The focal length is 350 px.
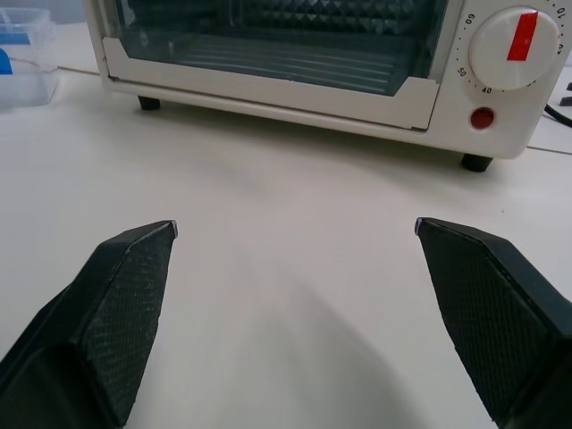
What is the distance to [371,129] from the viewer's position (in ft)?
0.788

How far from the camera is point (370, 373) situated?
0.120m

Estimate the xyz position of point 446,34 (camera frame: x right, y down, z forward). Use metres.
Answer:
(0.096, -0.105, 0.204)

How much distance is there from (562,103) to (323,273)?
350 mm

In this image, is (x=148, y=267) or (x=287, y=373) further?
(x=287, y=373)

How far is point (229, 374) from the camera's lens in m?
0.120

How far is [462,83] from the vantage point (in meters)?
0.211

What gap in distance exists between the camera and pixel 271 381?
4.66 inches

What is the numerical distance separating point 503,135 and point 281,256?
0.162 metres

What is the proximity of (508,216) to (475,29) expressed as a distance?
0.351 feet

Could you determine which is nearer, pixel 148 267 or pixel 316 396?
pixel 148 267

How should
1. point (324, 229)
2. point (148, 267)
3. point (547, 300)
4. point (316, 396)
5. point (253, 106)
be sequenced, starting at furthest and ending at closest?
point (253, 106) → point (324, 229) → point (316, 396) → point (148, 267) → point (547, 300)

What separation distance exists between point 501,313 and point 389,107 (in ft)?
0.627

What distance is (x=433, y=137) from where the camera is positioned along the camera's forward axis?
0.229 metres

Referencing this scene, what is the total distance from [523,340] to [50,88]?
0.418m

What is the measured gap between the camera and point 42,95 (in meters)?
0.333

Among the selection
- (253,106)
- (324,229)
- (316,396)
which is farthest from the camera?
(253,106)

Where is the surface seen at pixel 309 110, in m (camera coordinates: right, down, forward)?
(0.020, -0.073, 0.250)

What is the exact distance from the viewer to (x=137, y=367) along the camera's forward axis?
7.3cm

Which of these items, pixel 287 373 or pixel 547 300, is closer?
pixel 547 300

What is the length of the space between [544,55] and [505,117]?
36mm

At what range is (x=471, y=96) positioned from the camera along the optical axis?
21.2 cm

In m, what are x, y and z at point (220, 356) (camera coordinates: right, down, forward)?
(-0.022, 0.051, 0.126)
